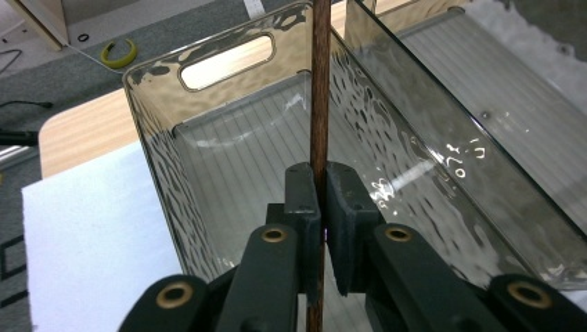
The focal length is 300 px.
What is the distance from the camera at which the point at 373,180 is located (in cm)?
24.4

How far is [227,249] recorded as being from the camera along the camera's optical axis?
0.230m

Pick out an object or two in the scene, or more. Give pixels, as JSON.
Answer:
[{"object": "dark wooden chopstick", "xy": [319, 89]}]

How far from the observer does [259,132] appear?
10.79 inches

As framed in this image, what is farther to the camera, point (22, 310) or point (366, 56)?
point (22, 310)

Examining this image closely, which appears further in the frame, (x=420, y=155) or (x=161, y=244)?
(x=161, y=244)

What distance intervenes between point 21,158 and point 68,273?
1.230 meters

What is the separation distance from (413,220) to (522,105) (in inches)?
6.11

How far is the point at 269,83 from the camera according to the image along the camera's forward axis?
0.295 meters

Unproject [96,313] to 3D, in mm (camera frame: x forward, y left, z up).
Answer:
(218, 145, -108)

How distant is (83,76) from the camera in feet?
4.095

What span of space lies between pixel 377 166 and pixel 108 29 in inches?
62.56

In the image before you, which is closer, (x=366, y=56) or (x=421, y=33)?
(x=366, y=56)

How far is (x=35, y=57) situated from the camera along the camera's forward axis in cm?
132.1

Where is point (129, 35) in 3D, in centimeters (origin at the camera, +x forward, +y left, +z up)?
(134.6, 74.1, 59.2)

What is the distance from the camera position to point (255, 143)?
0.883 feet

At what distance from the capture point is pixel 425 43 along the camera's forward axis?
309 mm

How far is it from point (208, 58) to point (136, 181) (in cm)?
12.5
